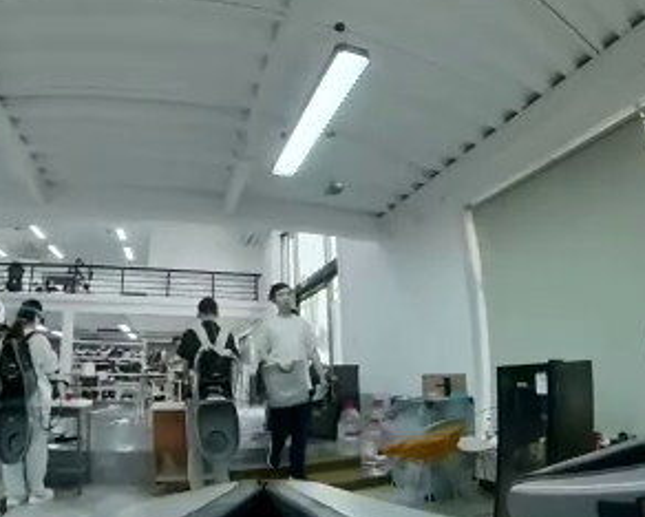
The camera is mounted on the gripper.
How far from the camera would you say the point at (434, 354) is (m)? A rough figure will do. 3.09 m
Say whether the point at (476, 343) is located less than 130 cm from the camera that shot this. no
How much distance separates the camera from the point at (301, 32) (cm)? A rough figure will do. 162 cm
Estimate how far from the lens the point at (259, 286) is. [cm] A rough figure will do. 610 cm
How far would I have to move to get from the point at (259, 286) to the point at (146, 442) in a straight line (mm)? 3812 mm
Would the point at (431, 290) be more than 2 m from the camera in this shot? yes
